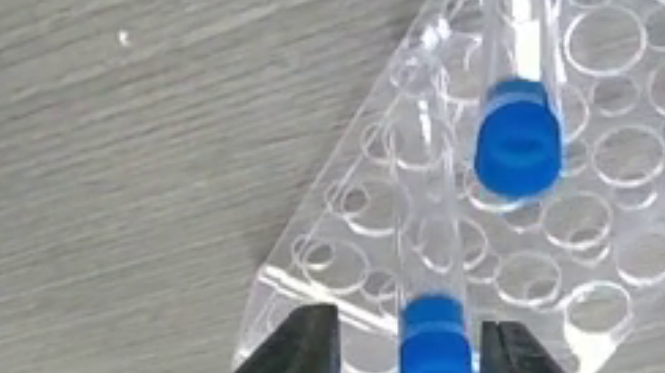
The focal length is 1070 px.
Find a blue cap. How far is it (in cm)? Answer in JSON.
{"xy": [519, 145], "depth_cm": 15.4}
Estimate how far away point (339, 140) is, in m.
0.255
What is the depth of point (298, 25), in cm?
23.8
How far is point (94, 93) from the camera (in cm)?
25.1
